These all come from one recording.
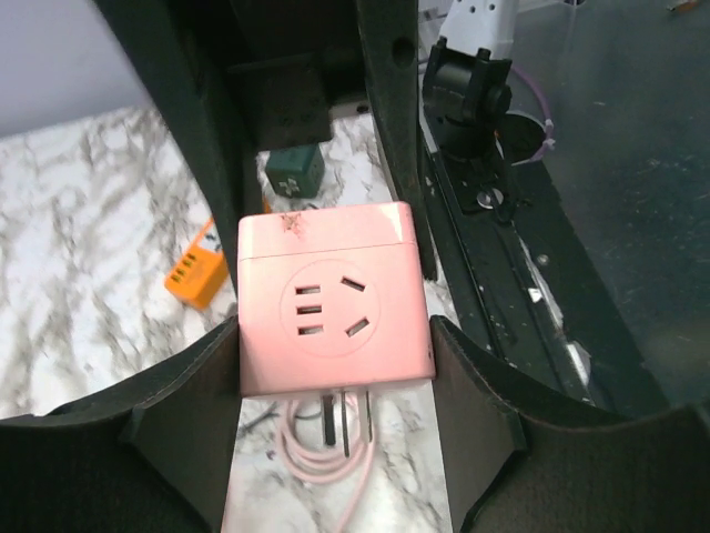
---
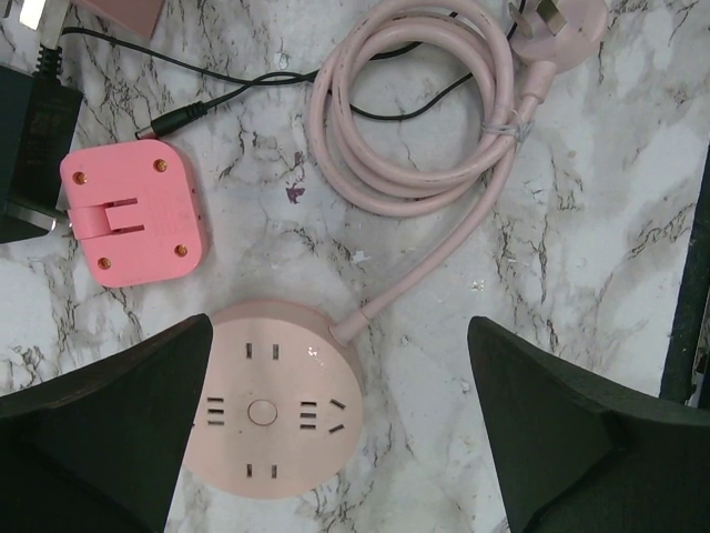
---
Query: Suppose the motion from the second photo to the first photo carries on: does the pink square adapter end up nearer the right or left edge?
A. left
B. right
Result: B.
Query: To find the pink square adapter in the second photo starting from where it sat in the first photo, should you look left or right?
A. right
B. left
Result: B.
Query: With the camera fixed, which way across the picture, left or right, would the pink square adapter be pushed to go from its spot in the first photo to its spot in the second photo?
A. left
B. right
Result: A.
